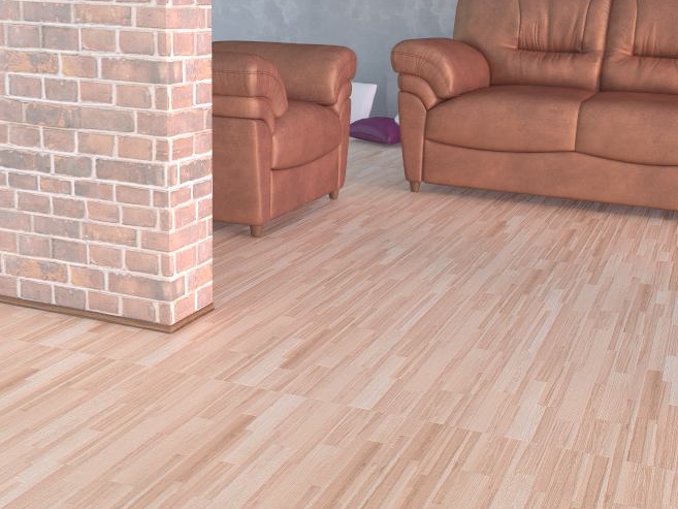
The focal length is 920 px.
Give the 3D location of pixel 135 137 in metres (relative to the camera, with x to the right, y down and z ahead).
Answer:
(-0.48, -0.28, 2.17)

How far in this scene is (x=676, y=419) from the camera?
186cm

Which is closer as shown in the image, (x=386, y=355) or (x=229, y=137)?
(x=386, y=355)

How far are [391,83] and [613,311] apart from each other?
10.7 feet

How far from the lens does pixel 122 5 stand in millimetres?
2101

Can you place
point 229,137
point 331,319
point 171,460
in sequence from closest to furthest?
point 171,460, point 331,319, point 229,137

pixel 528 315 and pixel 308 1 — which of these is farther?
pixel 308 1

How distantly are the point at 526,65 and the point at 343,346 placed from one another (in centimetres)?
246

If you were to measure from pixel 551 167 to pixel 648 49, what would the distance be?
0.89 metres

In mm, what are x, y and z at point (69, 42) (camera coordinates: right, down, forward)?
(-636, -501, 2181)

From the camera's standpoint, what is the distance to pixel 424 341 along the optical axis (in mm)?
2259

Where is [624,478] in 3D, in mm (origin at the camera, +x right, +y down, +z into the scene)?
(511, 400, 1628)

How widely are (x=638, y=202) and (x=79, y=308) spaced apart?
226 cm

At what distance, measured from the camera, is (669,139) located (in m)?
3.49

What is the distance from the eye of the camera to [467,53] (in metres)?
4.15

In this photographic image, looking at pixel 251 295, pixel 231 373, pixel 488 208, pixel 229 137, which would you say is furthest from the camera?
pixel 488 208

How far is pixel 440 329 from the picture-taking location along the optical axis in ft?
7.67

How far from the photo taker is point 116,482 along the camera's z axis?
1.58 meters

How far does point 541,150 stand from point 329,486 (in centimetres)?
243

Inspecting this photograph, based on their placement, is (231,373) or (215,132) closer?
(231,373)

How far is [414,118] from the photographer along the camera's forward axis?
3.88 m

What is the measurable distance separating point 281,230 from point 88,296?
1040 millimetres

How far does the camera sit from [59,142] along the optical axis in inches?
89.1
